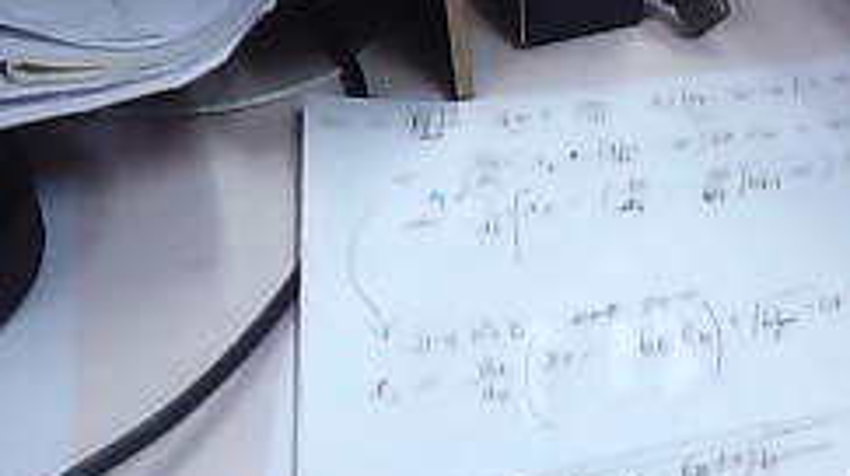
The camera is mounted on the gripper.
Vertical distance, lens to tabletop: 224 mm
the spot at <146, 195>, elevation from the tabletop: 0 mm
